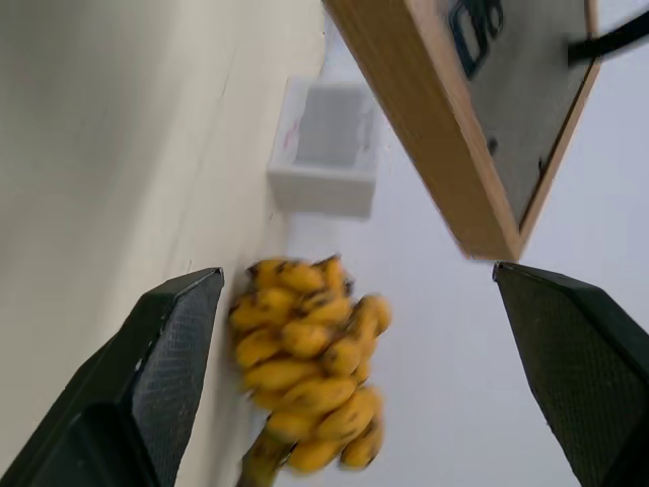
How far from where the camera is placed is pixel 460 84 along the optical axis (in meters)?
0.110

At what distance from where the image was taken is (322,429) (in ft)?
1.161

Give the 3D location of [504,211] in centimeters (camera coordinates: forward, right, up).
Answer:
(13.8, 6.4, 1.1)

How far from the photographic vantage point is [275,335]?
0.369 meters

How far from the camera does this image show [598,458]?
0.065m

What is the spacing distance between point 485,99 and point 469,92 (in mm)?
12

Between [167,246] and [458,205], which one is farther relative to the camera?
[167,246]

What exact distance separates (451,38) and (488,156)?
38 mm

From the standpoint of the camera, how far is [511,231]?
0.146 m

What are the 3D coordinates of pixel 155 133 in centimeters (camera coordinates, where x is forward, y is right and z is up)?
(23.8, -9.9, 6.6)

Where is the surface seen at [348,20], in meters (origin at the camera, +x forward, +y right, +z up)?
(0.098, 0.007, 0.055)

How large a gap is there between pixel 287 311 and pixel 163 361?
1.011 ft

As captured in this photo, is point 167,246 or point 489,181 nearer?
point 489,181

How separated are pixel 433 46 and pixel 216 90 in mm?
253

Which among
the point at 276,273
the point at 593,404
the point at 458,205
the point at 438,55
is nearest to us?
the point at 593,404

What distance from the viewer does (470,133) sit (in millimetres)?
115

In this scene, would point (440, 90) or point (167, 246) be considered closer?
point (440, 90)

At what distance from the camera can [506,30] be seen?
0.136m

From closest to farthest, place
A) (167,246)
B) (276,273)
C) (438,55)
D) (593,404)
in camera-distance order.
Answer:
(593,404), (438,55), (167,246), (276,273)

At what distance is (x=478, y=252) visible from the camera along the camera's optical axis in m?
0.159

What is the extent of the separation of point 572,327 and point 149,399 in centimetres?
7.4

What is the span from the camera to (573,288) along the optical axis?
0.075m
